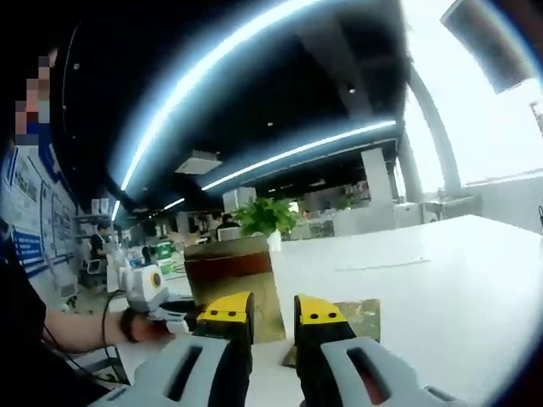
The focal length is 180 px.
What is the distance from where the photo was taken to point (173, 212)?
18.379 feet

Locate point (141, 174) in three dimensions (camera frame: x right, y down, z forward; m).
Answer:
(-3.450, -0.779, 3.870)

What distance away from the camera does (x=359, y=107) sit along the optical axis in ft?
9.92

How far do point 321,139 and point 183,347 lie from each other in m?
4.59

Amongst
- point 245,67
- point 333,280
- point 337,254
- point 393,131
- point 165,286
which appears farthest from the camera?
point 393,131

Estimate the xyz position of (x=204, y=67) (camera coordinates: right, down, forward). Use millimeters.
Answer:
(-872, -1744, 1718)

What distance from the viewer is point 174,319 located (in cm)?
19.6

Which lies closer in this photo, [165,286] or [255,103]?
[165,286]

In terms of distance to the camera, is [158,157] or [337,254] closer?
[337,254]

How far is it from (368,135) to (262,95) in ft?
10.69

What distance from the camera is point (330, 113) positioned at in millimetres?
3194

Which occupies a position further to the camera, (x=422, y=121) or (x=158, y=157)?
(x=158, y=157)

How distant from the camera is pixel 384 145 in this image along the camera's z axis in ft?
15.64

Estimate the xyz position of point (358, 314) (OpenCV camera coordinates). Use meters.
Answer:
(0.142, 0.183, 0.234)

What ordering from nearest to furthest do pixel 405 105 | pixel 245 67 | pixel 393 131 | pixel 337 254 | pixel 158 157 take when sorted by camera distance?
pixel 337 254, pixel 245 67, pixel 405 105, pixel 158 157, pixel 393 131

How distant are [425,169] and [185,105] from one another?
14.359ft

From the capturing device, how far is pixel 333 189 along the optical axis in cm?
579.6

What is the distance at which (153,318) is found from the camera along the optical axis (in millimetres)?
188

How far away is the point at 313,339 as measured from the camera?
0.195 ft

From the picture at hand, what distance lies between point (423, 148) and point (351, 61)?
2018mm

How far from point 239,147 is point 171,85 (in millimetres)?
2313

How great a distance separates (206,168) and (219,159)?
48.7 centimetres

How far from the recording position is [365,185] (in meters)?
5.41
